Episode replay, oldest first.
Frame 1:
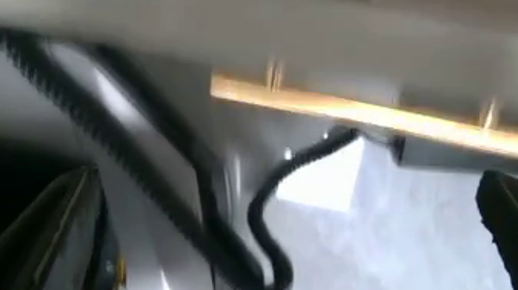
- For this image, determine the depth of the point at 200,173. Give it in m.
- approx. 0.468 m
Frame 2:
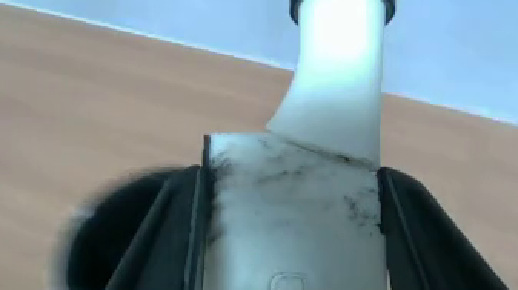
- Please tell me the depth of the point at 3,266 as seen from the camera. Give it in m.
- approx. 0.575 m
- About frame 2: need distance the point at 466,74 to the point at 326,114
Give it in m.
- approx. 0.570 m
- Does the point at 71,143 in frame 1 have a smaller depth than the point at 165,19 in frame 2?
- yes
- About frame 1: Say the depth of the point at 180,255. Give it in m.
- approx. 0.482 m
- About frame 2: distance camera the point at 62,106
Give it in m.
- approx. 0.816 m
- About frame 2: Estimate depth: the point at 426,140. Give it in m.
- approx. 0.667 m
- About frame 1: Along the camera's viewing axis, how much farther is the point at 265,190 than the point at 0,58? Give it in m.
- approx. 0.249 m
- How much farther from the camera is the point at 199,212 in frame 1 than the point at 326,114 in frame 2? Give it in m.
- 0.328 m
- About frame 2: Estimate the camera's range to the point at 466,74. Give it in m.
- approx. 0.648 m
